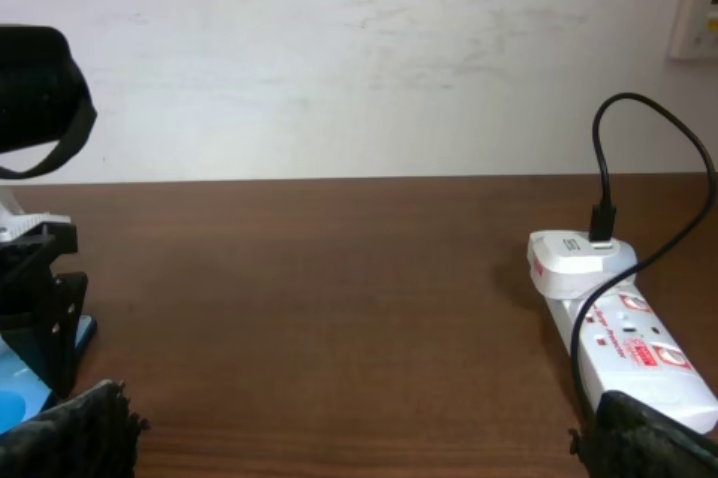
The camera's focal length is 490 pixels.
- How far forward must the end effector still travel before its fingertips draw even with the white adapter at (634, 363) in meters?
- 0.165 meters.
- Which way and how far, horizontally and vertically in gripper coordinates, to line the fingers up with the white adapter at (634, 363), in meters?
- 0.165 meters right / 0.124 meters down.
